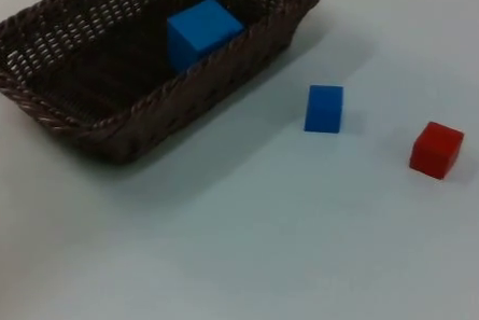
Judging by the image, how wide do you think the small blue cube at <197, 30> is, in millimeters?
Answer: I'd put it at 62 millimeters.
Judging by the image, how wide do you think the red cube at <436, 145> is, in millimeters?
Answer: I'd put it at 32 millimeters.
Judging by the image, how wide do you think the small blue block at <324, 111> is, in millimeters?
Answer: I'd put it at 27 millimeters.
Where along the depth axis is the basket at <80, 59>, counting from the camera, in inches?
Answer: About 24.8 inches from the camera.
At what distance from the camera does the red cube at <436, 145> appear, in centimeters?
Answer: 50.7 centimeters from the camera.
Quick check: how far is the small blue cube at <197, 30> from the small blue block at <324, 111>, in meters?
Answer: Around 0.128 meters, point to point.
